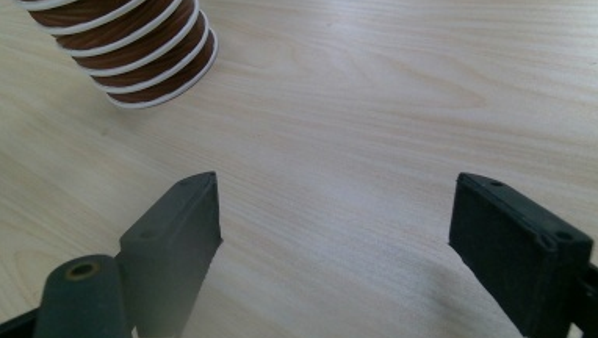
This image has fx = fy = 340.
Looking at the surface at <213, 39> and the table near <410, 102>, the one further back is the surface at <213, 39>.
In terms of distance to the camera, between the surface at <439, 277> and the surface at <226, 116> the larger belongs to the surface at <226, 116>.
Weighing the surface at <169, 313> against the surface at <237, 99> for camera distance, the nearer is the surface at <169, 313>.
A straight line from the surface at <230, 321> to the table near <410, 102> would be 5.2 inches long.
